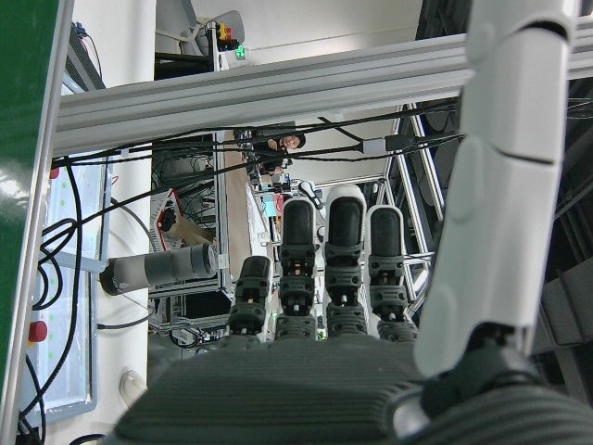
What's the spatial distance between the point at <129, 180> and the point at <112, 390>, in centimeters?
49.0 centimeters
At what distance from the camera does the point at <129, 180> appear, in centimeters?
106.4 centimeters
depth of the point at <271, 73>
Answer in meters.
0.457 meters
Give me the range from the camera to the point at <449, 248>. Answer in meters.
0.085 meters
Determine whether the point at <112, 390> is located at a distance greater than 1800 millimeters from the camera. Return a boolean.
false
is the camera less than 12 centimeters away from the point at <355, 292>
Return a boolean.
false
